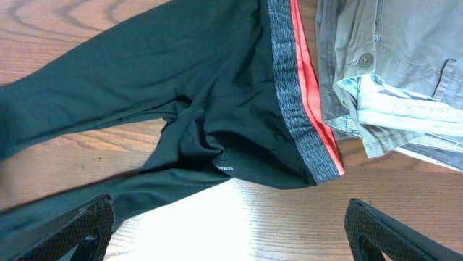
> lateral offset of the waistband at pixel x=300, y=101 from the gripper fingers? Report lengths in m. Round it. Tell me briefly.
Around 0.11m right.
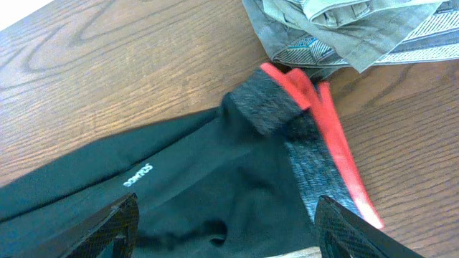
> lateral offset of the waistband at pixel x=337, y=136 from the gripper fingers? Report lengths in m. Round it. Tell me briefly.
Around 0.09m right.
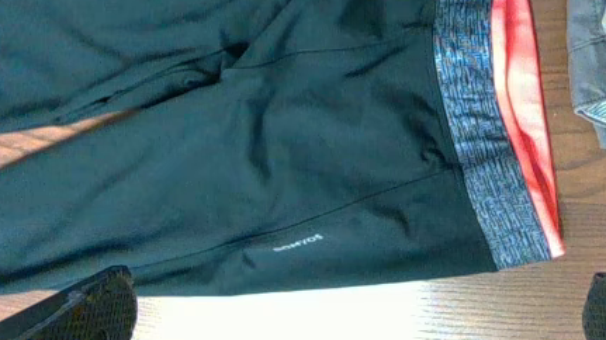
> lateral offset of the small white logo at pixel x=297, y=245 from the gripper fingers? Report lengths in m. Round it. Tell me briefly.
Around 0.05m left.
